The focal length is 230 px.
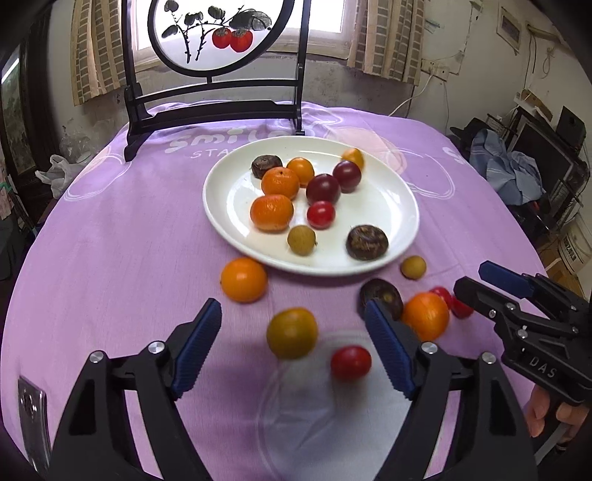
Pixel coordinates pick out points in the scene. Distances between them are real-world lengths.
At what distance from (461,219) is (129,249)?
0.455 metres

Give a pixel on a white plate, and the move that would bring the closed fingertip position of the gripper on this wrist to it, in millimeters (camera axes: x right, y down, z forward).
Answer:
[374, 211], offset (102, -75, 140)

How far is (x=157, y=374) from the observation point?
5.6 centimetres

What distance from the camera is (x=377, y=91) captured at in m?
0.869

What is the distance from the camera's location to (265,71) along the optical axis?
2.580 ft

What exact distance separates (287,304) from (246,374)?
7.0 centimetres

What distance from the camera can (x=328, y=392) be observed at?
14.7cm

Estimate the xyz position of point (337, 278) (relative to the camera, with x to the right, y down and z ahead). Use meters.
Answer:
(0.042, 0.033, 0.213)

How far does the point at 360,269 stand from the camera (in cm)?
17.7

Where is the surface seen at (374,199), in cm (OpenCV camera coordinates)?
(10.9, -5.8, 28.5)

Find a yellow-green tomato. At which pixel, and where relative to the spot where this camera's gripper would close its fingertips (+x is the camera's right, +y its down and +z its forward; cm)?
(292, 333), offset (0.0, 2.7, 1.7)

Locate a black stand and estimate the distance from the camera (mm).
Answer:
(215, 107), 372 mm

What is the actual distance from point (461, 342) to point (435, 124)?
1.272 metres

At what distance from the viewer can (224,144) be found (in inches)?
13.85

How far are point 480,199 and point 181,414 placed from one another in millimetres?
538

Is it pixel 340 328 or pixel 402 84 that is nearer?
pixel 340 328

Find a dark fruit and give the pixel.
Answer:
(381,296)

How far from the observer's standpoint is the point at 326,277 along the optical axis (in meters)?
0.212

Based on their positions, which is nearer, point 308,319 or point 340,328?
point 308,319

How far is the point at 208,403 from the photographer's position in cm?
13.2

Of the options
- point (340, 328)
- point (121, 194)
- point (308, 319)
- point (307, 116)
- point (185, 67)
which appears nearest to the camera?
point (308, 319)
